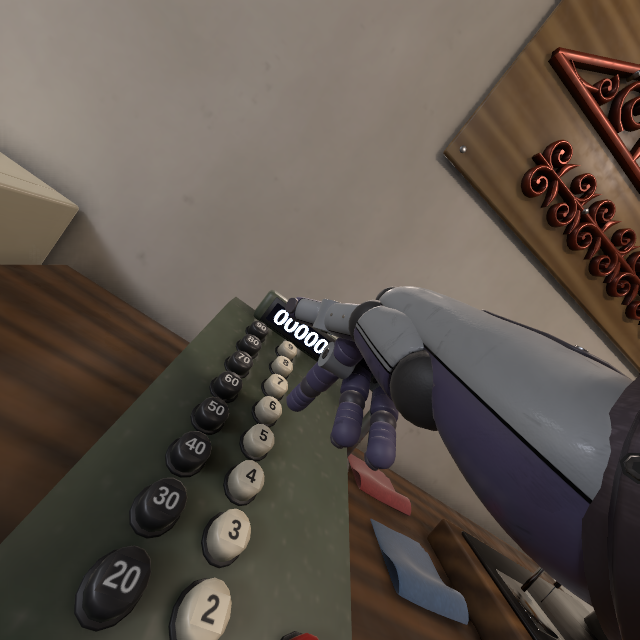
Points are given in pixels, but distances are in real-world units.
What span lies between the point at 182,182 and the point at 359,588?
0.630 meters

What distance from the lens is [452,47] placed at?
0.491m

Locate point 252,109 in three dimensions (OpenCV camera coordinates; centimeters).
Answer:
(-11.8, -36.7, 46.2)

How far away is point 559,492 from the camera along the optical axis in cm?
4.3

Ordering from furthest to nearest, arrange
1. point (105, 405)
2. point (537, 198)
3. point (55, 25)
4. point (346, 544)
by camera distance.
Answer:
point (537, 198) > point (55, 25) > point (105, 405) > point (346, 544)

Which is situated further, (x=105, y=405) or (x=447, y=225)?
(x=447, y=225)

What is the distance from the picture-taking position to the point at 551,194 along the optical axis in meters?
0.550

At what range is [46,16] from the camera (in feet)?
1.307

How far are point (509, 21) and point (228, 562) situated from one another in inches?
34.39

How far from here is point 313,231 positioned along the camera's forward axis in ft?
1.703

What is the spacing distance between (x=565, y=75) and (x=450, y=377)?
0.786 metres

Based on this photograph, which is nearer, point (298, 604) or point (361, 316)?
point (361, 316)

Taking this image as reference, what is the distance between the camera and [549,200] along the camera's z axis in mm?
551

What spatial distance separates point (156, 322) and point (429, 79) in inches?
26.68

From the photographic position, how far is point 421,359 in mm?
80

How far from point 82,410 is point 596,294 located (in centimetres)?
97.0

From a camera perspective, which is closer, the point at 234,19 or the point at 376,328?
the point at 376,328

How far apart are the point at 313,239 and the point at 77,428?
1.424ft

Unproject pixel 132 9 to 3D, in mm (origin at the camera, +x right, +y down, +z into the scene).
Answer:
(-291, -482, 412)

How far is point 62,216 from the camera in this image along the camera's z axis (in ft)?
1.398

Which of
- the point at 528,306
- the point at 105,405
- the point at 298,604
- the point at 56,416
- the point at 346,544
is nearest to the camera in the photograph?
the point at 298,604

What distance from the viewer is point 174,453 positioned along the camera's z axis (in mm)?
153

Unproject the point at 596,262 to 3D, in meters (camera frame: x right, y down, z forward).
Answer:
(0.623, -0.130, 0.597)
